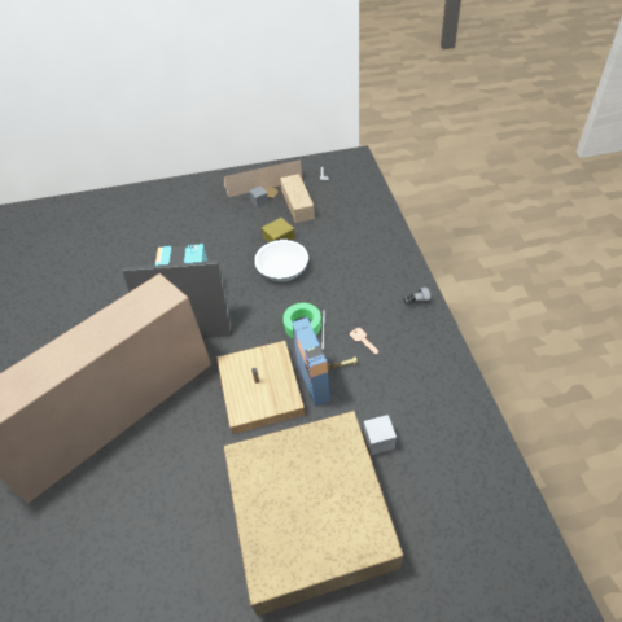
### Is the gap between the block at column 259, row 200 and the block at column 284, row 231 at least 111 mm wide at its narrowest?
no

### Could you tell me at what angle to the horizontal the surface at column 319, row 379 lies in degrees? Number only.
89

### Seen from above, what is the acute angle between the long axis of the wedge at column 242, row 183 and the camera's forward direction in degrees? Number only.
77

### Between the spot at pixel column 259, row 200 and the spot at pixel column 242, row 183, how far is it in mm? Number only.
47

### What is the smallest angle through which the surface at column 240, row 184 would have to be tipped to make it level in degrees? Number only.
90

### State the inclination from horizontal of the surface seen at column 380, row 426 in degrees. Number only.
0

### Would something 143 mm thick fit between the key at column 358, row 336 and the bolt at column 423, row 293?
no

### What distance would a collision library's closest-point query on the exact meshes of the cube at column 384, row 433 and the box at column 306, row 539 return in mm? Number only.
9

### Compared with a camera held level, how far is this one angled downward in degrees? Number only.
50

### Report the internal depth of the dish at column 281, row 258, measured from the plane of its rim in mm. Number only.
16

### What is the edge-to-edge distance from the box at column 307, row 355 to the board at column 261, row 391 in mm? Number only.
9

